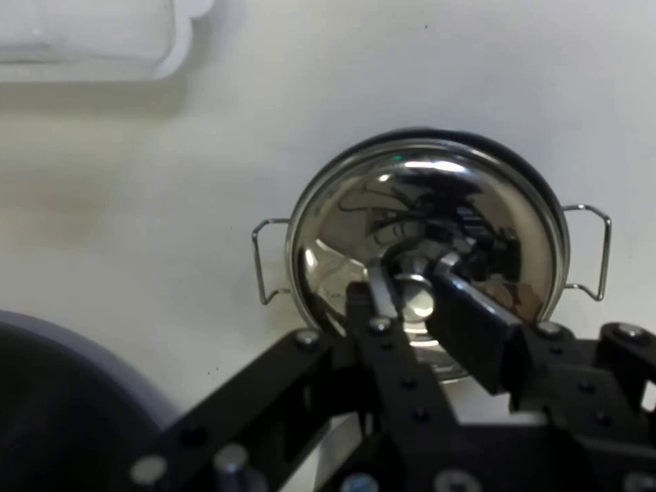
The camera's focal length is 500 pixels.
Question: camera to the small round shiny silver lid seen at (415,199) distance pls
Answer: 0.164 m.

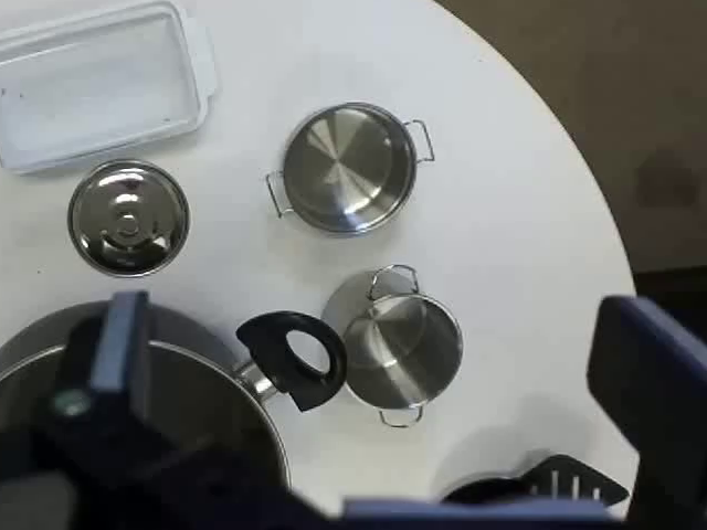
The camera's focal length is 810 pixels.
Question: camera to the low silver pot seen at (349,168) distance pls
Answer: 0.606 m.

